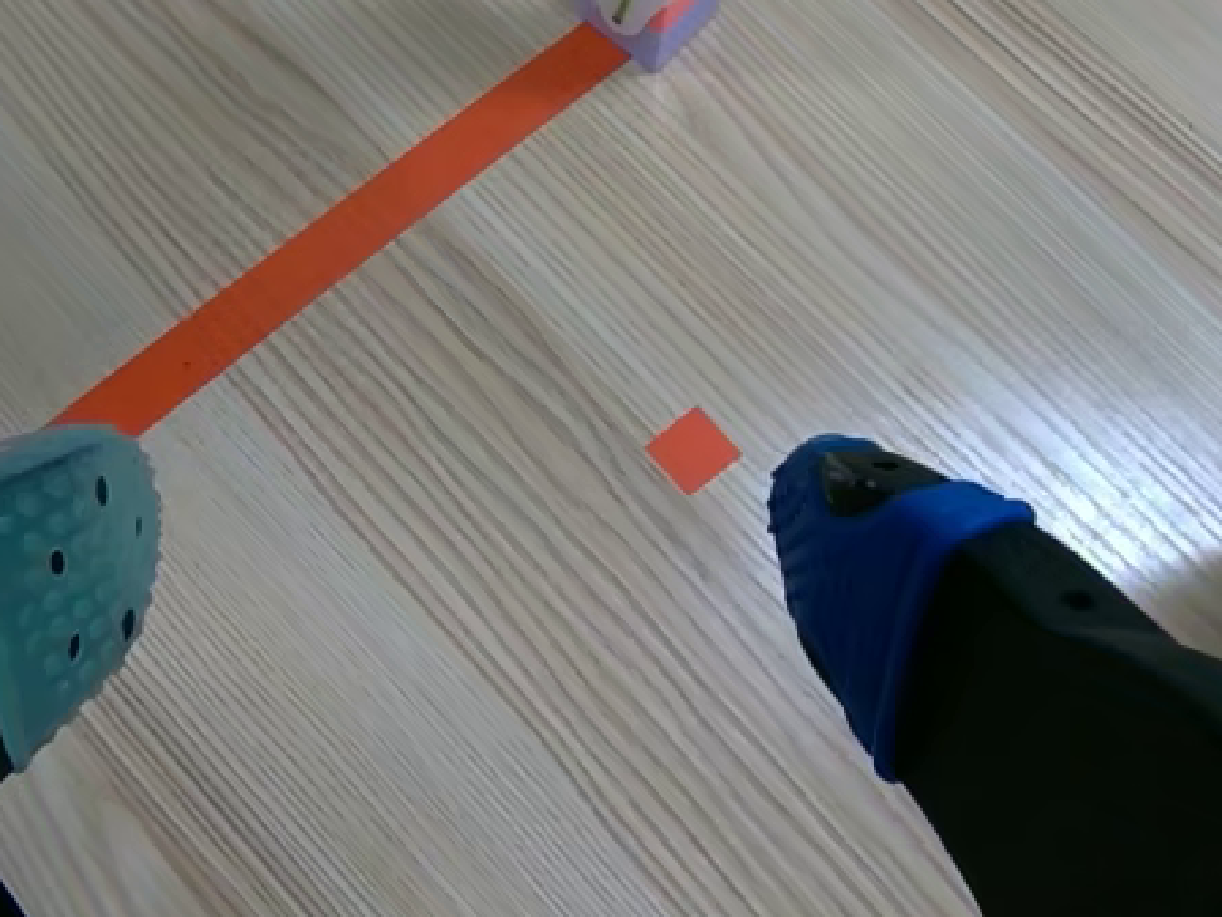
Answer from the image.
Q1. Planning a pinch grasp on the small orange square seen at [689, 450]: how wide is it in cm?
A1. 1.9 cm

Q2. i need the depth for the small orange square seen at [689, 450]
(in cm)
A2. 30.5 cm

